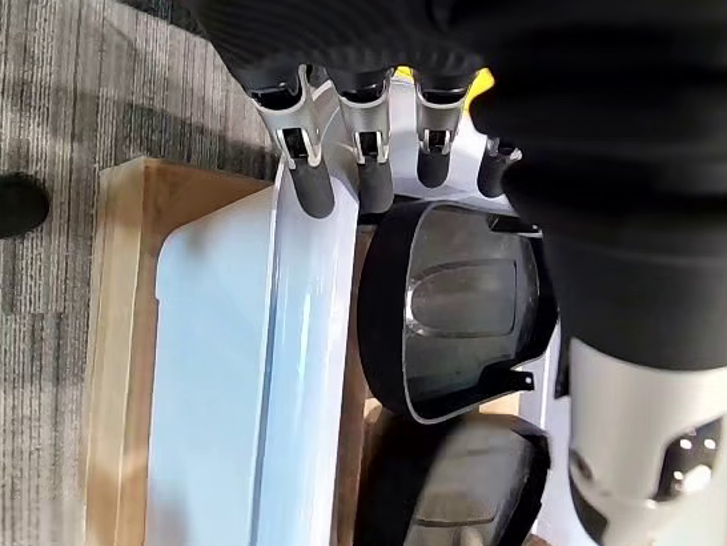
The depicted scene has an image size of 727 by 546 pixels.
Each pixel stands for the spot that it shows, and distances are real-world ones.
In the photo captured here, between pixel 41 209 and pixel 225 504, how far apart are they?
1.619 ft

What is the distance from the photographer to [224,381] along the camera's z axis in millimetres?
239

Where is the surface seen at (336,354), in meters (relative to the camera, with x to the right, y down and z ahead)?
(-0.011, 0.032, 0.163)

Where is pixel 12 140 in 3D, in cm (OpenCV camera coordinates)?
(-41.9, -15.8, 53.5)

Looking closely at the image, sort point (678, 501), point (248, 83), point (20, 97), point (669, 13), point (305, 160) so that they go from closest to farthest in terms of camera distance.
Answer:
point (669, 13) → point (678, 501) → point (248, 83) → point (305, 160) → point (20, 97)

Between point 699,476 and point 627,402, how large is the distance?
0.02 m

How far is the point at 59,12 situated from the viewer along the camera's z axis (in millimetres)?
557

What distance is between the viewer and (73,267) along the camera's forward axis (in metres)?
0.57

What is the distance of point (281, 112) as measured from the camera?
117 millimetres

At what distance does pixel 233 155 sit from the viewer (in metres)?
0.69

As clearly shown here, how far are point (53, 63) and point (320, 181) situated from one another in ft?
1.96

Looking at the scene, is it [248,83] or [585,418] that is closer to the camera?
[585,418]

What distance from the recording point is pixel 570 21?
0.149 feet

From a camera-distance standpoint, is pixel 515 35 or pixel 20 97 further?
pixel 20 97

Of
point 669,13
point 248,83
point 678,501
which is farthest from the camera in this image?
point 248,83

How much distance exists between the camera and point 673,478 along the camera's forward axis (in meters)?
0.06

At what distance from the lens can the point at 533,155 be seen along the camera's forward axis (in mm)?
59

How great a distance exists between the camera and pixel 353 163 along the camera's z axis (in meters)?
0.16

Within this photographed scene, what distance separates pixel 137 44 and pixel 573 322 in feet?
2.35

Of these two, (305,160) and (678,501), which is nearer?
(678,501)

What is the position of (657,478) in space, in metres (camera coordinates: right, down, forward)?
(0.047, 0.033, 0.063)

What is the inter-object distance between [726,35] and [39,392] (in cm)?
70.9

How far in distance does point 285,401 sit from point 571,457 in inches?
4.60
